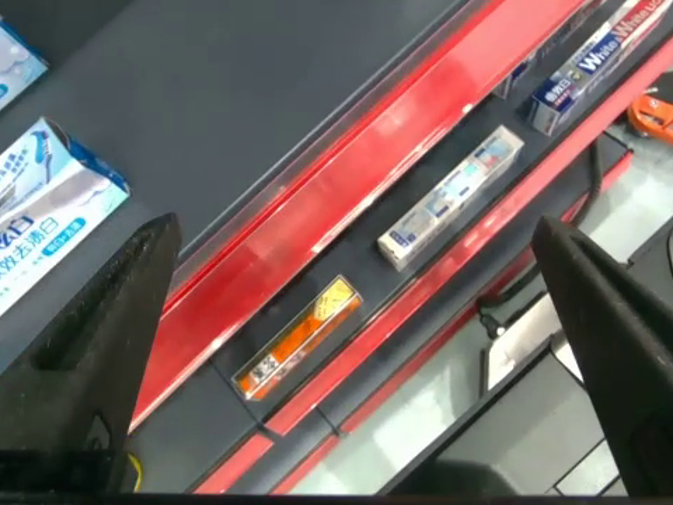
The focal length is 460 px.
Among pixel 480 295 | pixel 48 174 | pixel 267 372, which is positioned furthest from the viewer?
pixel 480 295

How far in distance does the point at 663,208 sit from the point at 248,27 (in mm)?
1208

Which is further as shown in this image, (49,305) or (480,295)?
(480,295)

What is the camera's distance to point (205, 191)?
21.2 centimetres

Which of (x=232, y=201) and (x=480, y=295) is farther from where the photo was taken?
(x=480, y=295)

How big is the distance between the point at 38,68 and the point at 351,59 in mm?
179

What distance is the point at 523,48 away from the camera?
246 millimetres

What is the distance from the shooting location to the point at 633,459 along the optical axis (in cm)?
8.9

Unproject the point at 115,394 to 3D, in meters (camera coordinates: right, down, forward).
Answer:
(-0.043, 0.028, 0.087)

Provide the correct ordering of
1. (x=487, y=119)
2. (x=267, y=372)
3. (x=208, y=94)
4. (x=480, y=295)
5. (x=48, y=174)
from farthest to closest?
(x=480, y=295) > (x=487, y=119) > (x=267, y=372) > (x=208, y=94) > (x=48, y=174)

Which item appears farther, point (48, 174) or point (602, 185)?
point (602, 185)

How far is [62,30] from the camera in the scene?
265mm

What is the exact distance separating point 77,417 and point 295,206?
15.3 centimetres

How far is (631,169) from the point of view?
3.753 feet

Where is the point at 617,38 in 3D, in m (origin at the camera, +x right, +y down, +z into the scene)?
(0.375, -0.285, 0.622)

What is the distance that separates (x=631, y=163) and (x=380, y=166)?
3.827 ft

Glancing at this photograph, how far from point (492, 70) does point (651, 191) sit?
3.672 feet

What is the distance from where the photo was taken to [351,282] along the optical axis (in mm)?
613

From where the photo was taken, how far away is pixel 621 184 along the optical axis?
1.14 meters

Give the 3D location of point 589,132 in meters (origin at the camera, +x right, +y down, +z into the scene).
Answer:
(0.363, -0.172, 0.669)

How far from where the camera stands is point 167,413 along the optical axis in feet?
1.96

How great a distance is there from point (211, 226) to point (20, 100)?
0.15 m

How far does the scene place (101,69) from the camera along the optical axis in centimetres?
25.0
